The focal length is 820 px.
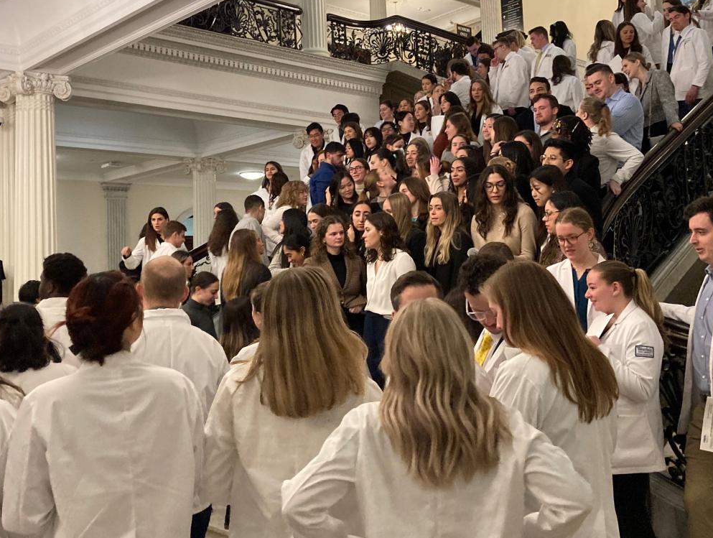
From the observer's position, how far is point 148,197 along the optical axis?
21.3 meters

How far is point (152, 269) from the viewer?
10.9ft

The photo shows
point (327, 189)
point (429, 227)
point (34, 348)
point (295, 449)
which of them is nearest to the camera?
point (295, 449)

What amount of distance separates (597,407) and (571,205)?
7.99 ft

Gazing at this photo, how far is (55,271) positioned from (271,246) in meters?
4.77

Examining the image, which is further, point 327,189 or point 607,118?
point 327,189

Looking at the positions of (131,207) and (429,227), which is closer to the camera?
(429,227)

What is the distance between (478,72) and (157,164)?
9.84 meters

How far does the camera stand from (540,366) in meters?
2.39

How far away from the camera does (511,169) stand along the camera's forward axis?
5.73 metres

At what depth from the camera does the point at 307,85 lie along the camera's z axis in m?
13.9

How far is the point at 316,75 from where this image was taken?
1397cm

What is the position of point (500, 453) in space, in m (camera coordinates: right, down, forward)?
(0.34, 0.43, 1.95)

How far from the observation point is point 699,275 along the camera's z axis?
596 centimetres

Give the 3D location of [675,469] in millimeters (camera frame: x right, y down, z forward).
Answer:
(1608, 1011, 4206)

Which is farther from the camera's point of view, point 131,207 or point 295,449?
point 131,207

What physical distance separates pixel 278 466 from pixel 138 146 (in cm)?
1472

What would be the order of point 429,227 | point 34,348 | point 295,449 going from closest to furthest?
point 295,449 → point 34,348 → point 429,227

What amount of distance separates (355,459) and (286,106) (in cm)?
1205

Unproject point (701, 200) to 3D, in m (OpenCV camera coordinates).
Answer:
(1.50, -0.30, 3.61)

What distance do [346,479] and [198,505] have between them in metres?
0.78

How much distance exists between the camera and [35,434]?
2.21 metres

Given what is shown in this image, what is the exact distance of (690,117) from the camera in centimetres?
628
